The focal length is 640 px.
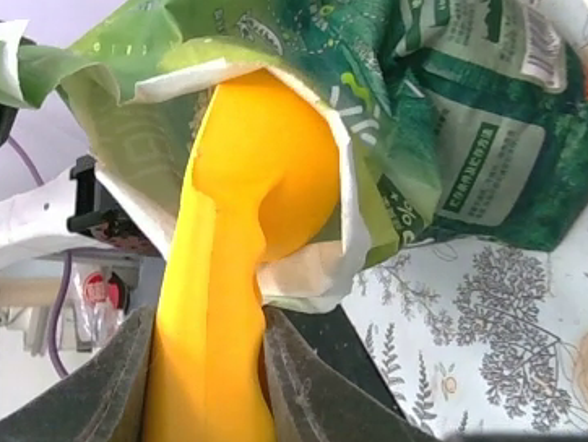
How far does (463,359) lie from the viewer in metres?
0.320

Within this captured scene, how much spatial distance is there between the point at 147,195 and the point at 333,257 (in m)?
0.065

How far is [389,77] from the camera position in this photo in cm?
24.8

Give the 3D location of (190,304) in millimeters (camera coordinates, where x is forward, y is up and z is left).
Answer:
(125, -17, 21)

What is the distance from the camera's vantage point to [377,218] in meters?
0.200

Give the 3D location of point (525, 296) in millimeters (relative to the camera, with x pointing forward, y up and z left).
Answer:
(294, -33, -101)

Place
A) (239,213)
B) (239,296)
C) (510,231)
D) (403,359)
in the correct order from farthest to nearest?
1. (403,359)
2. (510,231)
3. (239,213)
4. (239,296)

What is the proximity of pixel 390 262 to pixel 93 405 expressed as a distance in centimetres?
30.8

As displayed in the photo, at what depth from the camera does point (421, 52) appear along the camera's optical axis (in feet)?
0.812

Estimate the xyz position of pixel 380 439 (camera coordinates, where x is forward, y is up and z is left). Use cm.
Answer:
(7.5, -2.5, -1.0)

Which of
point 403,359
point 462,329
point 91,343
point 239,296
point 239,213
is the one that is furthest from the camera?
point 91,343

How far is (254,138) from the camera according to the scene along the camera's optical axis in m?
0.177

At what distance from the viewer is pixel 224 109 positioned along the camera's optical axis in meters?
0.181

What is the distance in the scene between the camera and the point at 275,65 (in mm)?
195

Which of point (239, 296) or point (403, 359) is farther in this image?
point (403, 359)

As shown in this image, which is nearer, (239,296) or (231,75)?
(239,296)

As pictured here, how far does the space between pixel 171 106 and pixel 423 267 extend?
18.4 centimetres

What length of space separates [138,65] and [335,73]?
0.238 feet

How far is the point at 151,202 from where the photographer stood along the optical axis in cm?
20.7

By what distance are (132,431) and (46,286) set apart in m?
1.053

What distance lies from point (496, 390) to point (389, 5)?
17.6cm

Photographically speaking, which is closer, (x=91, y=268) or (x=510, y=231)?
(x=510, y=231)

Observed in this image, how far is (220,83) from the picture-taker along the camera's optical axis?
192 mm
